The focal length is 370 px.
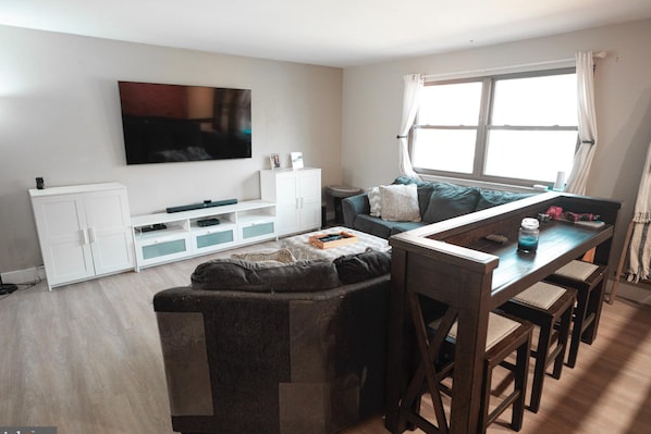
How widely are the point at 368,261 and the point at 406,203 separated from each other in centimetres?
259

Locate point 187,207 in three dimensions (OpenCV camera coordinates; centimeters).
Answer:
(-164, -12, 440)

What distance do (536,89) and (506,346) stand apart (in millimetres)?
3258

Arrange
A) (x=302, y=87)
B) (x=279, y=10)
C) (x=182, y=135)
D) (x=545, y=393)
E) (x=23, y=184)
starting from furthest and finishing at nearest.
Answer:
(x=302, y=87), (x=182, y=135), (x=23, y=184), (x=279, y=10), (x=545, y=393)

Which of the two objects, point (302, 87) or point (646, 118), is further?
point (302, 87)

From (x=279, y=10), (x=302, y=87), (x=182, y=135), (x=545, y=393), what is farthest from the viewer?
(x=302, y=87)

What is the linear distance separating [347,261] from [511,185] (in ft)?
10.0

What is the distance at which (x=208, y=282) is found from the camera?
5.36 feet

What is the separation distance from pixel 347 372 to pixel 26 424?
169 centimetres

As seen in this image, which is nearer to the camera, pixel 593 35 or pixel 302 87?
pixel 593 35

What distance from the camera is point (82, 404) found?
2047 mm

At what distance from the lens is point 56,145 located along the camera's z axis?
3.60 meters

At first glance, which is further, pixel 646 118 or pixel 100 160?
pixel 100 160

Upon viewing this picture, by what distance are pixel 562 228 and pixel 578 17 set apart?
1.84m

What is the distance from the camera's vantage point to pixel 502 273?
1.66 m

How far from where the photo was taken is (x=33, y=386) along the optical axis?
7.19 feet

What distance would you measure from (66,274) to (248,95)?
2.84m

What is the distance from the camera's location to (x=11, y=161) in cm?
342

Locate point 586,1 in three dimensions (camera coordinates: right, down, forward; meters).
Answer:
(1.84, -1.52, 2.58)

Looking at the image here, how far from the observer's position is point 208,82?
4.45m

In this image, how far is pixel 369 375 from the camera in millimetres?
1802

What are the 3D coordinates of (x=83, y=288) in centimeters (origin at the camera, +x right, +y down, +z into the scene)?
(-229, 68, 350)

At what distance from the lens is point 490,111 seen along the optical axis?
415cm
